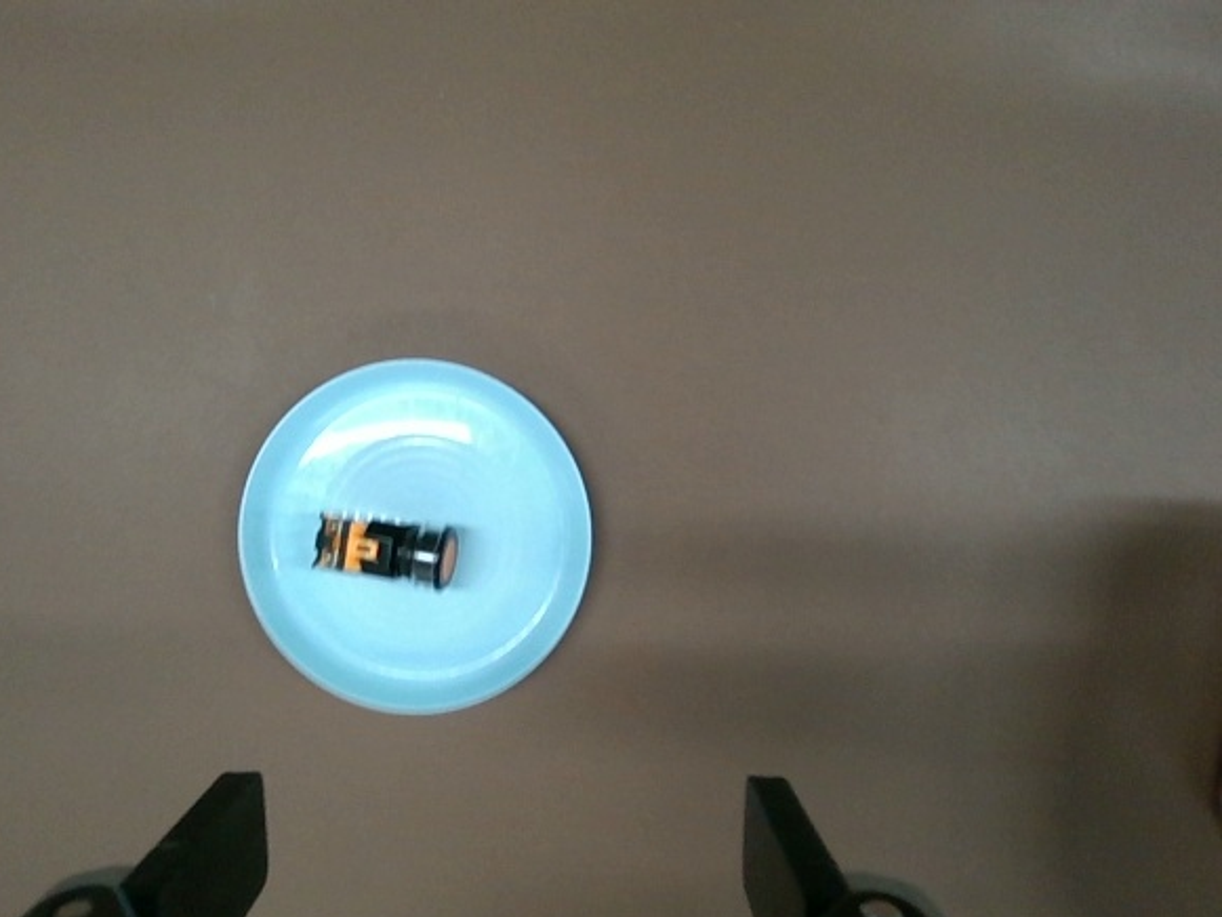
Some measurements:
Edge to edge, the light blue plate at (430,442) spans 18.7 centimeters.
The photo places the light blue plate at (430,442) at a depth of 44.2 centimeters.
